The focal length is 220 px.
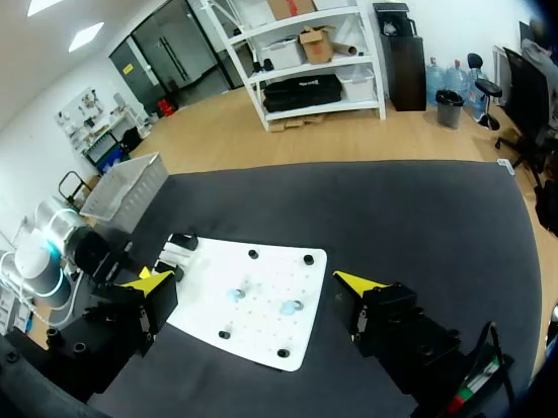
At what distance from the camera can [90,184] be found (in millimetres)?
2732

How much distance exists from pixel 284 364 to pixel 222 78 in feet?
13.507

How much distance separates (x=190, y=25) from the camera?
2390mm

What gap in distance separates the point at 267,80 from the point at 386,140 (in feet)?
4.476

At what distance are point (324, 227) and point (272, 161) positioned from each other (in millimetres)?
1465

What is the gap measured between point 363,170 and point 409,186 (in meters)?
0.087

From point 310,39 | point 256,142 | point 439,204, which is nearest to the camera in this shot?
point 439,204

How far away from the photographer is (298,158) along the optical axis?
5.342 feet

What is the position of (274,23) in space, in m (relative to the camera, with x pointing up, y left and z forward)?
(1.432, -0.005, 1.200)

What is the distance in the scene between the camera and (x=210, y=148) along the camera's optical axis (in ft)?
7.240

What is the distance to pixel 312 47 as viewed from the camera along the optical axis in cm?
122.4

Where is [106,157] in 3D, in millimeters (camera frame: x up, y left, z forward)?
(880, 2970, 2761)

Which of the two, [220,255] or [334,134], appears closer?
[220,255]

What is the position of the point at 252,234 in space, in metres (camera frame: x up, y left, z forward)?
(-0.040, 0.041, 0.337)

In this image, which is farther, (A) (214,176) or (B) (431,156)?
(B) (431,156)

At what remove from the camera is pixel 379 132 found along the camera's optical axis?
59.81 inches

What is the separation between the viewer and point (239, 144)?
2046 mm

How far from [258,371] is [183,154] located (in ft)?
8.504

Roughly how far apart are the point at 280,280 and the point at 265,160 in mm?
1560

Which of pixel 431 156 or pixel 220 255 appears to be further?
pixel 431 156

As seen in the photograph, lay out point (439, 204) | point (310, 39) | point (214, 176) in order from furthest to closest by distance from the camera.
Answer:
point (310, 39), point (214, 176), point (439, 204)

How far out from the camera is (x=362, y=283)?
9.1 centimetres

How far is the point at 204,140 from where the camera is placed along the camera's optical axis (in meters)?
2.417
